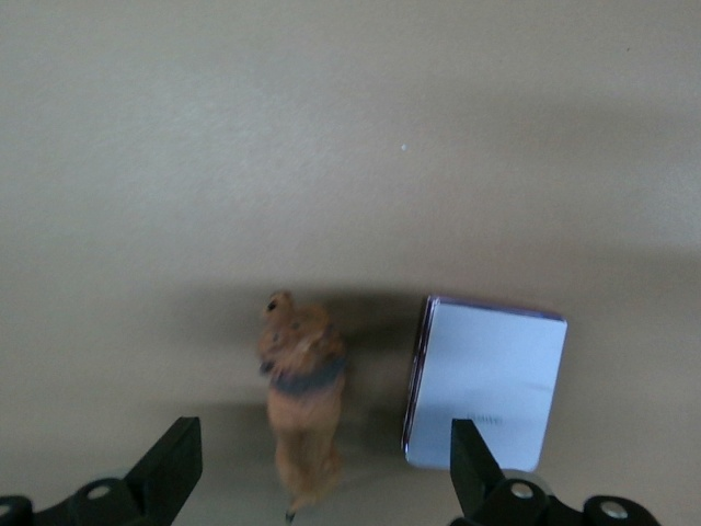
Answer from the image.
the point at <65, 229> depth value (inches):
7.9
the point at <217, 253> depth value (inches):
8.2
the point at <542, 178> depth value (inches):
8.7
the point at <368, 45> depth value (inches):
8.1
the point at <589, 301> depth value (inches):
9.1
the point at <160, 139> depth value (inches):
7.9
